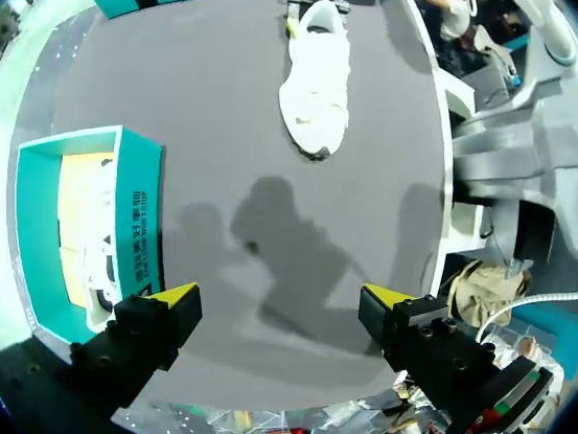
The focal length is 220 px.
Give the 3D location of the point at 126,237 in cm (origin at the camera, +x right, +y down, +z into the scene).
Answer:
(-21.5, 3.0, 23.6)

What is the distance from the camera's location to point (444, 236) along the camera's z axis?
18.04 inches

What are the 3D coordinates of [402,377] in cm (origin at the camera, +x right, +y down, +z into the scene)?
(36.0, 51.6, 49.9)

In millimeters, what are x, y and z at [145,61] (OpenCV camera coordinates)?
(-300, -319, 300)

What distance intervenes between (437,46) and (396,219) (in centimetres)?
180.6

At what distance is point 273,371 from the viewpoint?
410mm

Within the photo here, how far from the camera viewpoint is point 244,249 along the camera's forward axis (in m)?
0.374

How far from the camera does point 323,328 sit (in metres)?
0.417

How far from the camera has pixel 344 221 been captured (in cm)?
40.0

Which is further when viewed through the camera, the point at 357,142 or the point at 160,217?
the point at 357,142

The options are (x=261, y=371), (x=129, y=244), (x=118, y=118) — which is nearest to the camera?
(x=129, y=244)

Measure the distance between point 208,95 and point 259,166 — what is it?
16.6 centimetres

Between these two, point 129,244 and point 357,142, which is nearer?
point 129,244

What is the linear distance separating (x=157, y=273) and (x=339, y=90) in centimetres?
43.5

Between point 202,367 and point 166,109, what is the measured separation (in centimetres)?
53.6

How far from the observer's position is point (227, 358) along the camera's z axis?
38.9cm

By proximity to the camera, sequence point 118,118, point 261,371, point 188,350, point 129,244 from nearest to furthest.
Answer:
1. point 129,244
2. point 118,118
3. point 188,350
4. point 261,371

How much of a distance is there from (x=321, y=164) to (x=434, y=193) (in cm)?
29.1

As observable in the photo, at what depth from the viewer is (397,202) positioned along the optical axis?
0.418 m

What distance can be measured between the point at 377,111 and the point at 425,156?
156mm

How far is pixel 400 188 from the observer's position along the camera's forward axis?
41.6 cm

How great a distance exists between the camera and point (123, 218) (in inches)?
8.92
